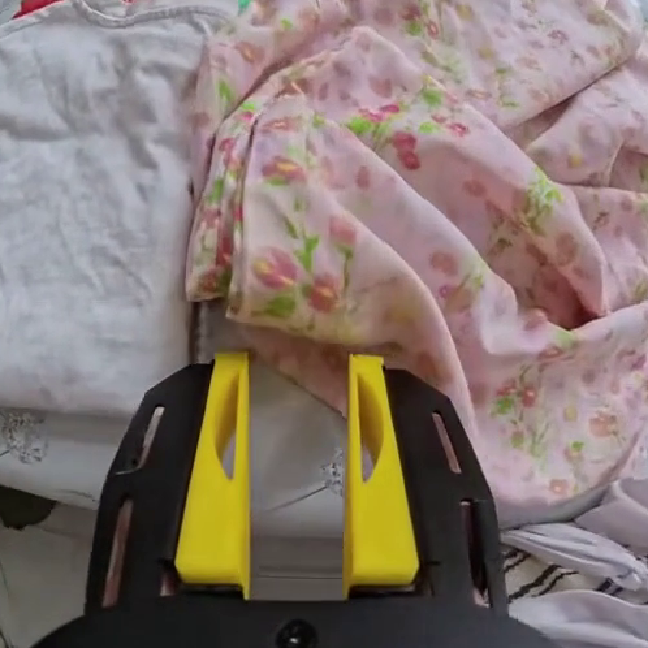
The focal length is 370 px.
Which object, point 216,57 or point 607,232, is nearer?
point 216,57

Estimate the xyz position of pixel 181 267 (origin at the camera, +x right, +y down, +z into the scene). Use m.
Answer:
(-0.068, -0.028, 0.166)

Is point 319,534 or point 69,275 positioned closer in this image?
point 69,275

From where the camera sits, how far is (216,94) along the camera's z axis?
183 mm

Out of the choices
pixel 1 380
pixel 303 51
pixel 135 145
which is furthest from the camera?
pixel 303 51

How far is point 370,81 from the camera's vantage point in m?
0.200

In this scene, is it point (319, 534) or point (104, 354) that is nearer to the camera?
point (104, 354)

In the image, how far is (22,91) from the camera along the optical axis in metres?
0.161

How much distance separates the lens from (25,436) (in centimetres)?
17.1

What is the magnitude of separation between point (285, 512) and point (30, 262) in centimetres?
20.4

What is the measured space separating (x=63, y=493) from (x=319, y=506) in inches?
6.48

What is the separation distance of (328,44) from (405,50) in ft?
0.179

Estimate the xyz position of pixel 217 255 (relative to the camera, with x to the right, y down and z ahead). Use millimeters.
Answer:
(-46, -30, 154)

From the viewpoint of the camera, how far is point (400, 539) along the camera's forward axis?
0.211ft

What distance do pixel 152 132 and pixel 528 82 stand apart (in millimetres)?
276

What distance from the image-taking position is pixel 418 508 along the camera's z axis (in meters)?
0.071

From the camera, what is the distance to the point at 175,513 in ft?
0.214

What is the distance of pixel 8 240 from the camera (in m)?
0.160

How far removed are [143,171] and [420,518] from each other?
19.3cm

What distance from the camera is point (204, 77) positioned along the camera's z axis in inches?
7.07

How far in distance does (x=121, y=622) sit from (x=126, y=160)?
0.203m

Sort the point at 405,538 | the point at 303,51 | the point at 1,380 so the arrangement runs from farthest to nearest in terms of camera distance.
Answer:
the point at 303,51
the point at 1,380
the point at 405,538

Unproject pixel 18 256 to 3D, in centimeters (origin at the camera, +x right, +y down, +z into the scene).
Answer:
(-16.9, -4.1, 15.9)
